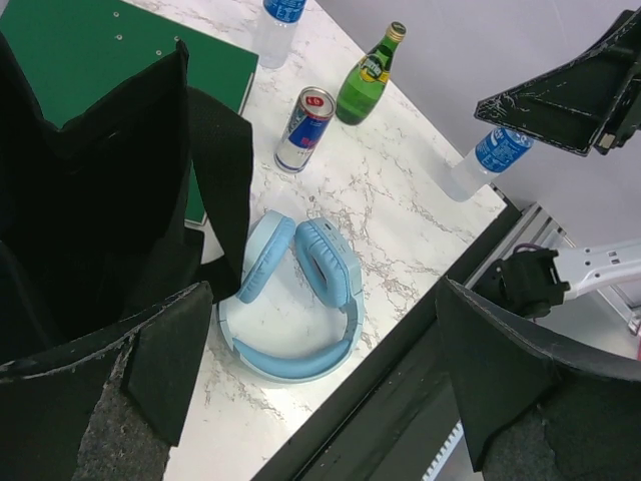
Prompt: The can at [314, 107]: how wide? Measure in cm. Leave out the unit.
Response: 4.7

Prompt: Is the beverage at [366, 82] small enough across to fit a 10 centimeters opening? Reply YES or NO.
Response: YES.

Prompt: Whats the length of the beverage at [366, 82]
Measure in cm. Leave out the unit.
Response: 18.7

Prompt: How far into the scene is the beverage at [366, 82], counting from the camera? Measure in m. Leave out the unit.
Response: 0.637

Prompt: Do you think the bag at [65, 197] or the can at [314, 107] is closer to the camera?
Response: bag

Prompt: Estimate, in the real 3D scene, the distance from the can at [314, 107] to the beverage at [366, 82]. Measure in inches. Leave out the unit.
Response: 6.6

